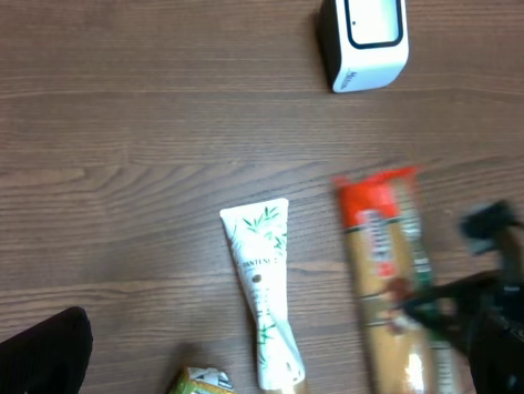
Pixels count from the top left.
Query: Relative to the TCP, is the small white box at column 361, row 43 off to the right? (Y/N)
Result: Y.
Query: By how much should the gripper move forward to bring its tips level with the small white box at column 361, row 43? Report lengths in centimetres. Just the number.
Result: 38.1
